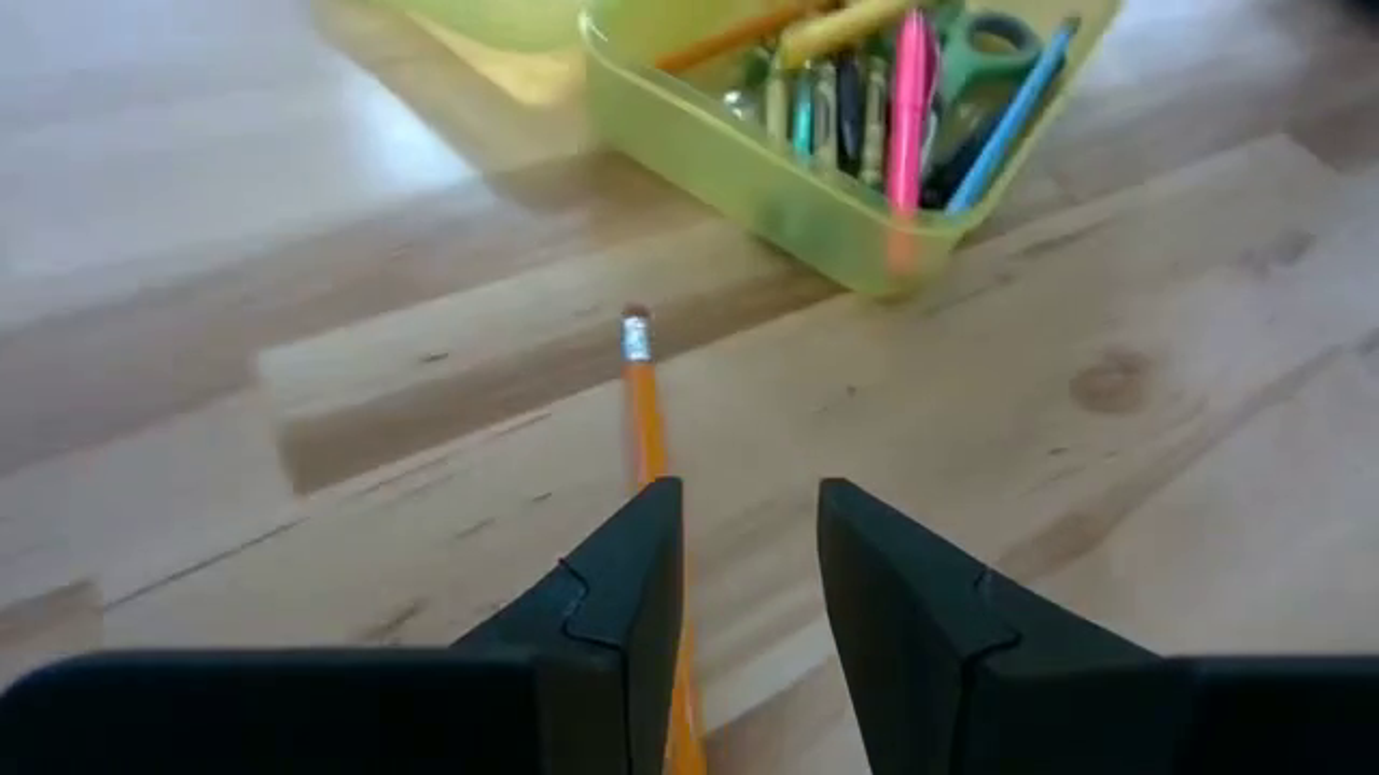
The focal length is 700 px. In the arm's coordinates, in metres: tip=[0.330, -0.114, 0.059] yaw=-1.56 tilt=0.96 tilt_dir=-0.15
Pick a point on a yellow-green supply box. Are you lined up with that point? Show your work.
Yellow-green supply box: at (802, 205)
Where the gripper would land if it went straight down: (688, 611)
Gap right in the image ≈ 0.027 m
Gap up in the image ≈ 0.110 m
Image right, in the arm's axes = (cos(yaw), sin(yaw)) = (cos(-1.56), sin(-1.56)) = (0.011, -1.000)
Image up, in the arm's axes = (-sin(yaw), cos(yaw)) = (1.000, 0.011)
Move = gap right × image right + gap up × image up = 0.027 × (0.011, -1.000) + 0.110 × (1.000, 0.011) = (0.110, -0.026) m
New position = tip + move = (0.330, -0.114) + (0.110, -0.026) = (0.440, -0.140) m
Distance to move = √(0.110² + (-0.026)²) = 0.113 m
Lined up (within 0.02 m)? 0.113 ≥ 0.02, so no
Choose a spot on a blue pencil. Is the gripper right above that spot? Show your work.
Blue pencil: at (979, 175)
Where the gripper would land if it went straight down: (688, 611)
Gap right in the image ≈ 0.093 m
Gap up in the image ≈ 0.144 m
Image right, in the arm's axes = (cos(yaw), sin(yaw)) = (cos(-1.56), sin(-1.56)) = (0.011, -1.000)
Image up, in the arm's axes = (-sin(yaw), cos(yaw)) = (1.000, 0.011)
Move = gap right × image right + gap up × image up = 0.093 × (0.011, -1.000) + 0.144 × (1.000, 0.011) = (0.145, -0.091) m
New position = tip + move = (0.330, -0.114) + (0.145, -0.091) = (0.475, -0.205) m
Distance to move = √(0.145² + (-0.091)²) = 0.171 m
Lined up (within 0.02 m)? 0.171 ≥ 0.02, so no
